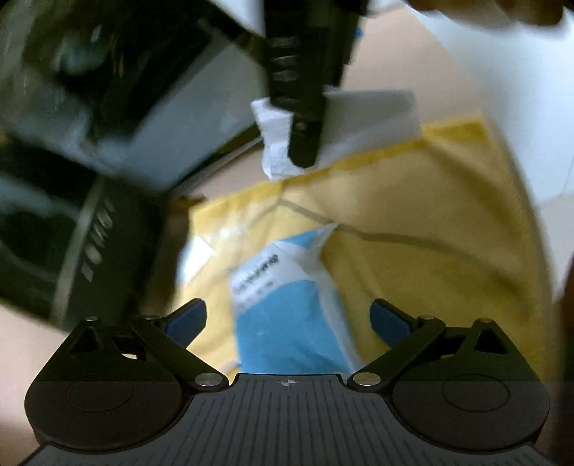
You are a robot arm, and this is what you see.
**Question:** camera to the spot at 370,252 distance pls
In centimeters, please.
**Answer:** 16.8cm

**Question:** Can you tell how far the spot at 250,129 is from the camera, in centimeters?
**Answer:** 27.1cm

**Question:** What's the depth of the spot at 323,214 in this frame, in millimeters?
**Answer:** 205mm

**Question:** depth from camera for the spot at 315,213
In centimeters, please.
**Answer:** 21.1cm

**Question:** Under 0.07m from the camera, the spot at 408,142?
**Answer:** no

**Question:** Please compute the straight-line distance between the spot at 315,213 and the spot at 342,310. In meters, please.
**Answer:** 0.082m

